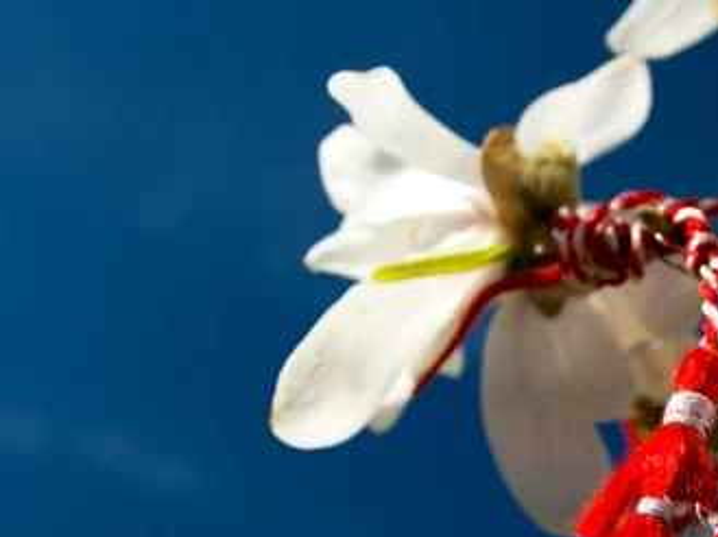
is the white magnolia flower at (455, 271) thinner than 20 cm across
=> Yes
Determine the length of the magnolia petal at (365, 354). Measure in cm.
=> 4.5
